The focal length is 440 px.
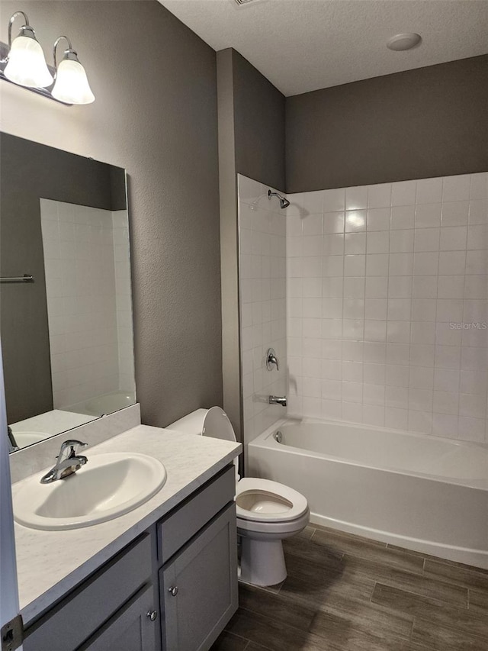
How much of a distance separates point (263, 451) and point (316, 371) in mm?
831

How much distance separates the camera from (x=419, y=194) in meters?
2.89

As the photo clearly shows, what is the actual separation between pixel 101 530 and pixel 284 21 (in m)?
2.45

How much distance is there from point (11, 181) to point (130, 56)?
3.02 feet

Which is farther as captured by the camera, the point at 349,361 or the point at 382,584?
the point at 349,361

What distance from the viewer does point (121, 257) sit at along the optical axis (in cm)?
192

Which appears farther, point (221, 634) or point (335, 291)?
point (335, 291)

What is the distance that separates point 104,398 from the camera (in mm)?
1861

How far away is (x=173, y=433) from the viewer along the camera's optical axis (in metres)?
1.89

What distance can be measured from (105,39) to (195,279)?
1.17m

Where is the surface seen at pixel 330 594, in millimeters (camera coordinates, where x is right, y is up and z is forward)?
(413, -1281, 2102)

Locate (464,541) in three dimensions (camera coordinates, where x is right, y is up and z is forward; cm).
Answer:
(117, -114, 233)

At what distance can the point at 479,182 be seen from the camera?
2.73 meters

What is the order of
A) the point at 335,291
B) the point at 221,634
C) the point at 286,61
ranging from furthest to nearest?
the point at 335,291 → the point at 286,61 → the point at 221,634

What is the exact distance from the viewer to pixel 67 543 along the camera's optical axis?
112cm

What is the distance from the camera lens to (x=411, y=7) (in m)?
2.16

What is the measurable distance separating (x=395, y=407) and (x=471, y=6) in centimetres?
233

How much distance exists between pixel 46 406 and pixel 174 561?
2.30 ft

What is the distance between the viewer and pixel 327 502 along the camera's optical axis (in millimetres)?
2662

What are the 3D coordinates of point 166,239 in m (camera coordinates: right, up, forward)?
(-0.39, 0.43, 2.22)

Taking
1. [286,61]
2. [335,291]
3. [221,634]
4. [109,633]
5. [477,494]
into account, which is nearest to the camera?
[109,633]

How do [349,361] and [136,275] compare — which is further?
[349,361]

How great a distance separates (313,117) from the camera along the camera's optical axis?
3168 mm
